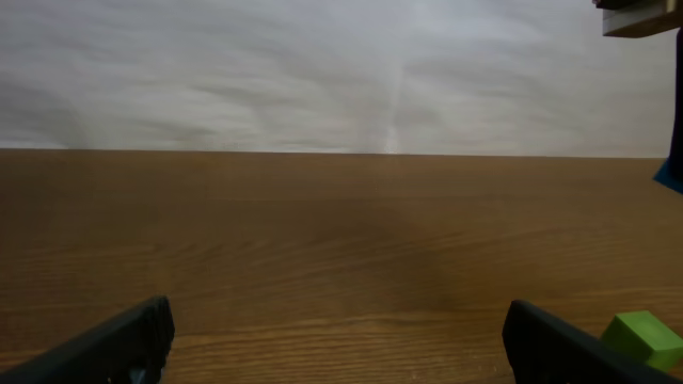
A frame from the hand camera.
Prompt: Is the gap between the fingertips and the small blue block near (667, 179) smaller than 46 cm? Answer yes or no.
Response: Yes.

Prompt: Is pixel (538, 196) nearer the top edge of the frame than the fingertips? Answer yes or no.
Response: Yes.

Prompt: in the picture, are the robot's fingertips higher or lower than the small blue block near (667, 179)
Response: Lower.

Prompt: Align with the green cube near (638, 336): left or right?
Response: right

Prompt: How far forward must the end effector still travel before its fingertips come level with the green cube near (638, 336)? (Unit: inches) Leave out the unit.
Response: 3.7

